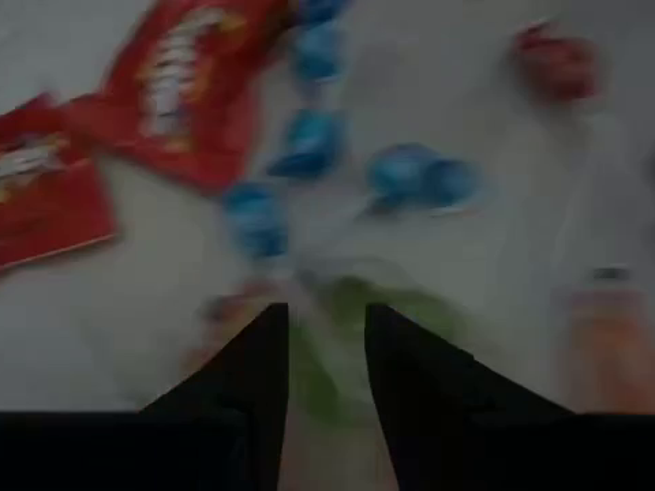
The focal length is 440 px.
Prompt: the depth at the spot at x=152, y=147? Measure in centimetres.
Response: Approx. 16.4 centimetres

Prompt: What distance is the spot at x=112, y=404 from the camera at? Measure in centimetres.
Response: Approx. 14.3 centimetres

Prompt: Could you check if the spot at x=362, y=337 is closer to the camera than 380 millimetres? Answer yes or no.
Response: Yes

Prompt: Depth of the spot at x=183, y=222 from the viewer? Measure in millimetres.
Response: Approx. 164 millimetres

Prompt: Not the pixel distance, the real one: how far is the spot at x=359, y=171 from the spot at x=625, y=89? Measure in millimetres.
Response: Approx. 118 millimetres

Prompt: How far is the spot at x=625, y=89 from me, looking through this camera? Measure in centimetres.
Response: Approx. 19.3 centimetres

